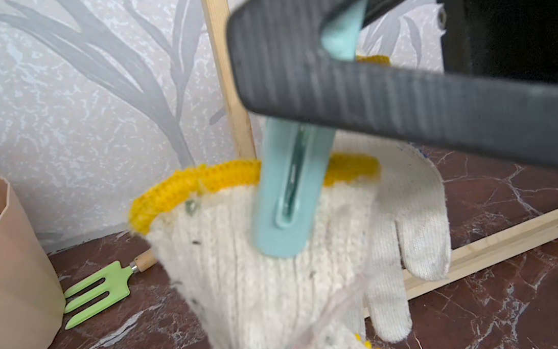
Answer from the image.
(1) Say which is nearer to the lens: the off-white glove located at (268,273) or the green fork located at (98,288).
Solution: The off-white glove is closer.
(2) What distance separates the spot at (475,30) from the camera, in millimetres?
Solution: 96 millimetres.
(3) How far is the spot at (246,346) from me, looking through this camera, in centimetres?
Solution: Looks like 8.4 centimetres.
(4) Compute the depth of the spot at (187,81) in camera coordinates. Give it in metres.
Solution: About 0.526 metres.
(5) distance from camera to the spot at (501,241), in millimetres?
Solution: 433 millimetres.
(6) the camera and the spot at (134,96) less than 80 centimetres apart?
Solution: Yep
